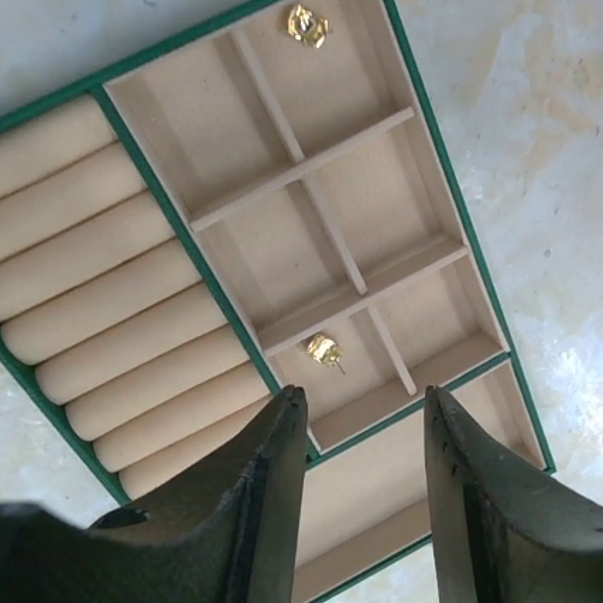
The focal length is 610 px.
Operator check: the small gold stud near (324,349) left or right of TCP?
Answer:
Left
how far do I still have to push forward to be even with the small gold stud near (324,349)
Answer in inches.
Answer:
Approximately 2.3in
